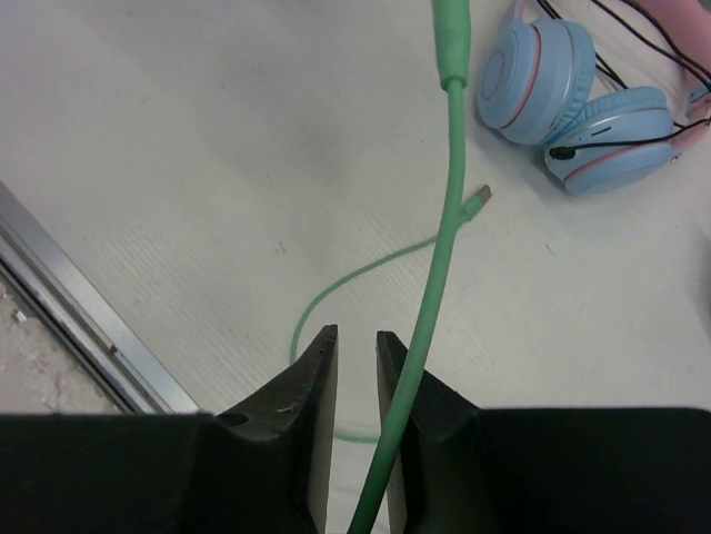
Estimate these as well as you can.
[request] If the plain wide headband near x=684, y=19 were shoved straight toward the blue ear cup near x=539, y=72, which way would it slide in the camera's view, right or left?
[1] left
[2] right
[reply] 1
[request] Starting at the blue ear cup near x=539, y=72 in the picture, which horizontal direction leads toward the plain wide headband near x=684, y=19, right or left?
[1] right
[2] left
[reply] 1
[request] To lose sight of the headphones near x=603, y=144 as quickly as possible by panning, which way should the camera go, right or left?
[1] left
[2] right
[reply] 1
